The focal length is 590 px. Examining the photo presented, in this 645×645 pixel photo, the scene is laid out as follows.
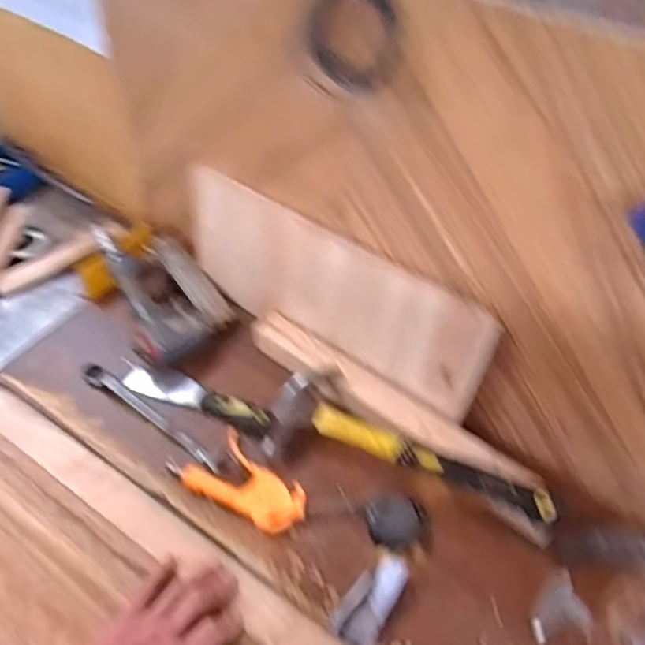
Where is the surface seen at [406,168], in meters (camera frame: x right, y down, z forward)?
(0.081, -0.149, 0.575)

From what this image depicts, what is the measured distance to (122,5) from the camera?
0.699 m

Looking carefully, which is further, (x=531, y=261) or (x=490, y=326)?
(x=490, y=326)

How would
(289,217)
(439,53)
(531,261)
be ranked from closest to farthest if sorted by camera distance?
(439,53) → (531,261) → (289,217)

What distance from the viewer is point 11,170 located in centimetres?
104.5

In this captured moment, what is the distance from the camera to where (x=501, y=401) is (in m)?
0.689

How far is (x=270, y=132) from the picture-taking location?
657 mm

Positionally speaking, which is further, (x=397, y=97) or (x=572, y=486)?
(x=572, y=486)

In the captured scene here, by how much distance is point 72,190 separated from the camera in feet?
3.398

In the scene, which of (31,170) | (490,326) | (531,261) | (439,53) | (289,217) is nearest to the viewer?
(439,53)

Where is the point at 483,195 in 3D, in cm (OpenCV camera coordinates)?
(14.9, -11.7, 54.9)

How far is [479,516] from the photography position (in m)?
0.661

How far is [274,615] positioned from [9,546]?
0.932 feet

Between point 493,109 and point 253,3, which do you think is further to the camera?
point 253,3

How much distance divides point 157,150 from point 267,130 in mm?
255

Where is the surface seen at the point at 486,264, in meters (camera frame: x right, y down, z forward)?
(0.161, -0.057, 0.585)

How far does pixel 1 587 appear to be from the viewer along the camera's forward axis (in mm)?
587

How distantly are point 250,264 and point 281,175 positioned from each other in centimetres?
15.2

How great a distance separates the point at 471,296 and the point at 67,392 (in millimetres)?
530

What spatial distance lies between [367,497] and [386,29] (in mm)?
468

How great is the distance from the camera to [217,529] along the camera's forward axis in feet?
2.126

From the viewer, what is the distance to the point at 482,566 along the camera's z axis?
0.641 meters

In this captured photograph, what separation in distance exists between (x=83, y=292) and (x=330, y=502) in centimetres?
46.8
